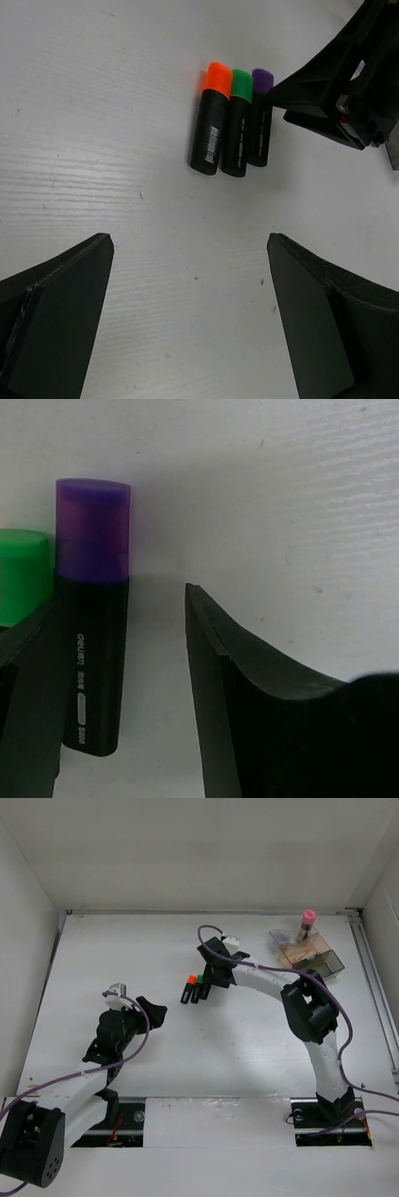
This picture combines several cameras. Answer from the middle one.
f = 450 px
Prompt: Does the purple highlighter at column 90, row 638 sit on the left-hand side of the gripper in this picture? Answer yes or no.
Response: Yes.

